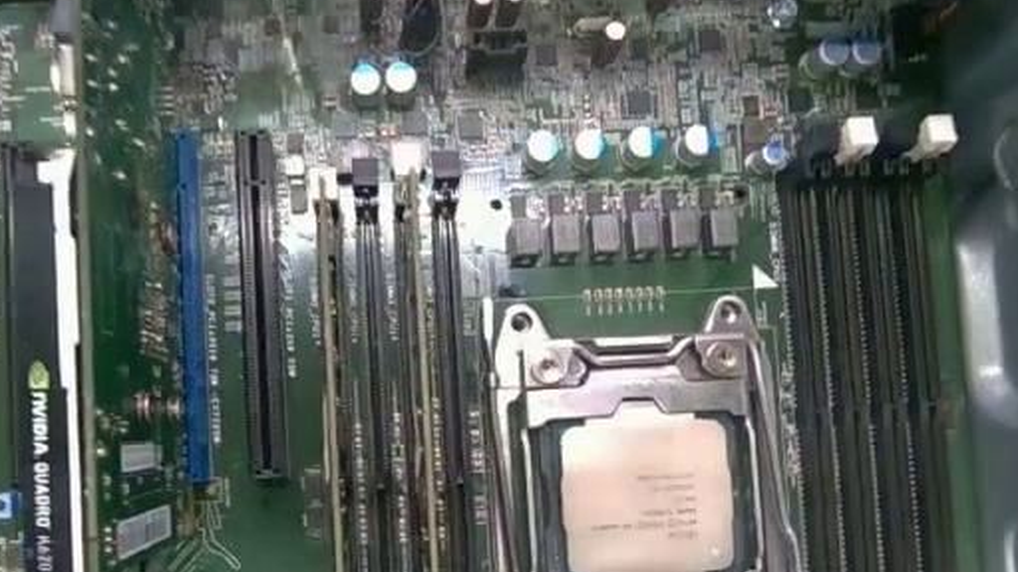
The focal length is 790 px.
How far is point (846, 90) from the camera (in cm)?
21.3
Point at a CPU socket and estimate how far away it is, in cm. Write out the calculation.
Pixel: (645, 545)
Opposite edges: (493, 504), (786, 487)
Size in pixels = √((786 - 493)² + (504 - 487)²) = 293 px
Actual size ≈ 7.6 cm
Depth = focal length · actual size / size in pixels = 790 · 7.6 / 293 = 20.5 cm
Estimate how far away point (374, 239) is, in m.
0.21
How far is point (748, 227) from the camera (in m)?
0.21
